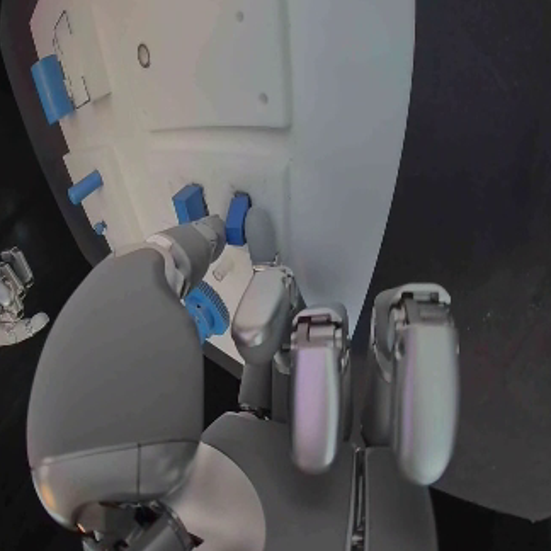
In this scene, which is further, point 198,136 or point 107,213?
point 107,213

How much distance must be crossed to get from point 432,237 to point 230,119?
0.373ft

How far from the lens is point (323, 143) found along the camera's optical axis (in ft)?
0.324

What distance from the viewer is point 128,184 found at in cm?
18.5

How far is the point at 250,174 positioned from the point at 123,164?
0.144 m

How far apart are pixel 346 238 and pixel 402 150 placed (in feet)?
0.150

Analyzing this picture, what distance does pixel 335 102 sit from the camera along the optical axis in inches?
3.41

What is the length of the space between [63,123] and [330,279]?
0.339 metres

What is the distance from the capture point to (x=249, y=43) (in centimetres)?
7.9

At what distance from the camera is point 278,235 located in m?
0.130

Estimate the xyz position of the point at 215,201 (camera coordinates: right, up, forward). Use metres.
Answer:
(-0.037, 0.037, 0.136)

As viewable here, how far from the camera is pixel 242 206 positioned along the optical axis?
0.119m

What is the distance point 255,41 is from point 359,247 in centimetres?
9.2

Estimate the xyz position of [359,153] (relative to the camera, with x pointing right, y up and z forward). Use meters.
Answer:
(0.038, 0.042, 0.094)

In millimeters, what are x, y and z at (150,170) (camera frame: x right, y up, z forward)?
(-94, 66, 152)

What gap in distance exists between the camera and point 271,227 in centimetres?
12.4

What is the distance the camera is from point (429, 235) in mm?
107

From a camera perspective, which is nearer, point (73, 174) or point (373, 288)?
point (373, 288)

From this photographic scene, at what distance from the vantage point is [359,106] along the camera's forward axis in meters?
0.084

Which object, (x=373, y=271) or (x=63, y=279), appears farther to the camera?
(x=63, y=279)

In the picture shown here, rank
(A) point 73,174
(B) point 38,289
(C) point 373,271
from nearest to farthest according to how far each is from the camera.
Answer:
1. (C) point 373,271
2. (A) point 73,174
3. (B) point 38,289

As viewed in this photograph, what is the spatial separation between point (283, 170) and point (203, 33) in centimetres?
6.8

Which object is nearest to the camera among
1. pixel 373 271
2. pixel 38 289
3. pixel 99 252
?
pixel 373 271
